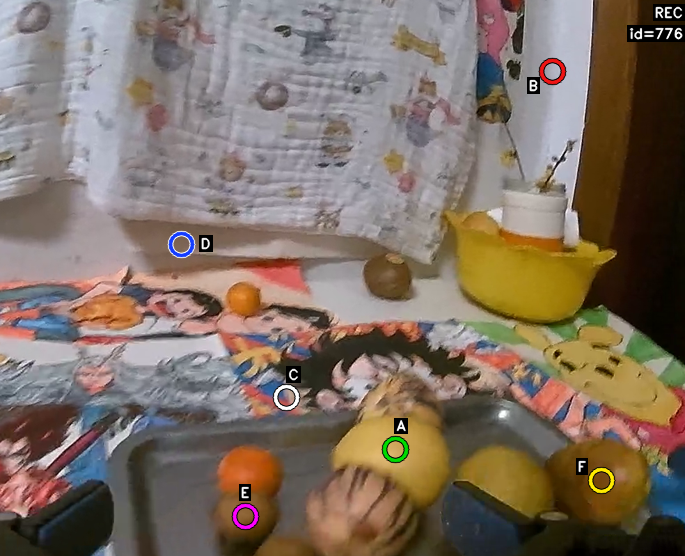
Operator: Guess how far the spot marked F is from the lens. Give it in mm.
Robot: Approx. 245 mm
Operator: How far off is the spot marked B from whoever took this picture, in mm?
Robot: Approx. 696 mm
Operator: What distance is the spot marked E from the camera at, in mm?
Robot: Approx. 218 mm
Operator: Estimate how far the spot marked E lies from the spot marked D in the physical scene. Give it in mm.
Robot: Approx. 375 mm
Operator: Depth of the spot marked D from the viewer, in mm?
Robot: Approx. 538 mm
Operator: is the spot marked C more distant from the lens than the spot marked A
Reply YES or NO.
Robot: YES
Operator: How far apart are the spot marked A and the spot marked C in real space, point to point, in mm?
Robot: Approx. 139 mm
